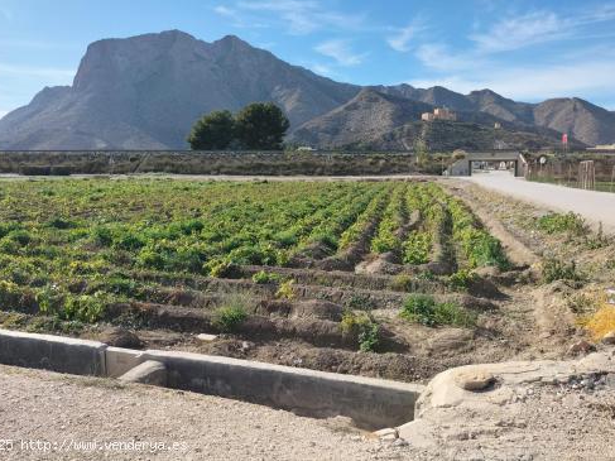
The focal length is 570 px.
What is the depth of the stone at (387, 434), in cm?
480.1
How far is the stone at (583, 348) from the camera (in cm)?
658.6
